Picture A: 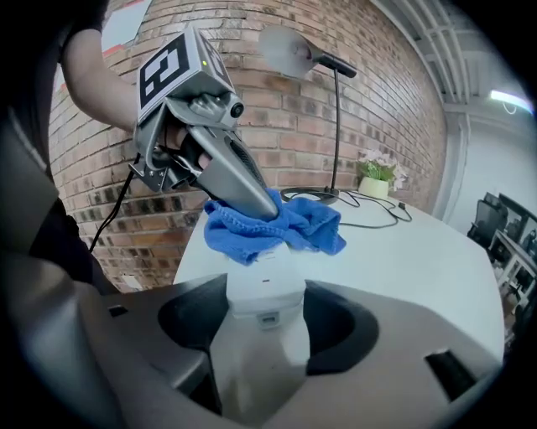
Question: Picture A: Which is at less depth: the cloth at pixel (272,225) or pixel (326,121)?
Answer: the cloth at pixel (272,225)

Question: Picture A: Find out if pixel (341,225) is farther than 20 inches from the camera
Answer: no

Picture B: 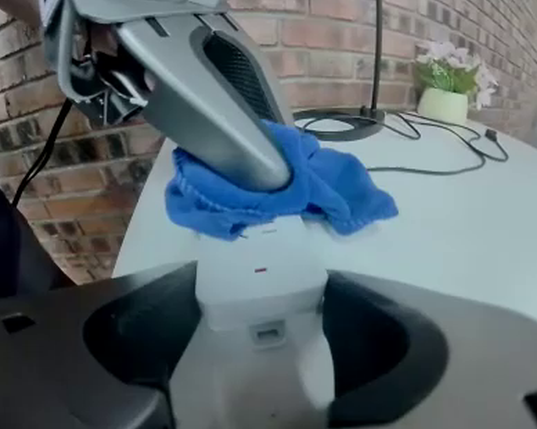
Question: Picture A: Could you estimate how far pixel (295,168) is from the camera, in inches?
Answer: 16.1 inches

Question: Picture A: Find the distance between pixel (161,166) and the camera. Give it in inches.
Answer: 3.7 inches

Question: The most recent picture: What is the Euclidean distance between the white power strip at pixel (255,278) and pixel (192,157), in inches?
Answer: 2.5 inches

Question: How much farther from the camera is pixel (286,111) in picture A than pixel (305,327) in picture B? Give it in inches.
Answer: 8.2 inches

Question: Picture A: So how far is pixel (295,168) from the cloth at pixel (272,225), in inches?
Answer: 13.5 inches

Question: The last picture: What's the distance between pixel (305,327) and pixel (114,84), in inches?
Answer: 6.3 inches

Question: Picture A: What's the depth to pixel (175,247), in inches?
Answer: 15.5 inches

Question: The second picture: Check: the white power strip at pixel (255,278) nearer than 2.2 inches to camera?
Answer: no

